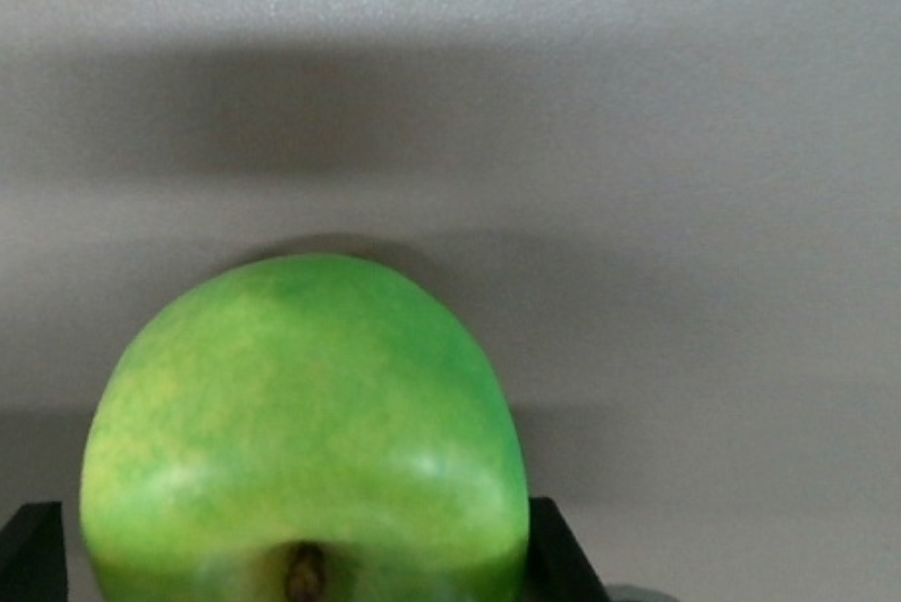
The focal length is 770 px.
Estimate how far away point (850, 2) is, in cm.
15.7
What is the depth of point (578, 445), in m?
0.184
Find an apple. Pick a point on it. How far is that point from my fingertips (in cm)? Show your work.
Where the fingertips would meet: at (289, 514), depth ≈ 16.4 cm
Apple: at (306, 490), depth ≈ 11.0 cm
Ahead = object depth − fingertip depth = 11.0 − 16.4 = -5.4 cm
Right of the fingertips ≈ 0.6 cm
Down from the fingertips ≈ -2.3 cm
Straight-line distance = √(ahead² + right² + down²) = √((-5.4)² + 0.6² + (-2.3)²) = 5.9 cm
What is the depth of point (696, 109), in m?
0.163
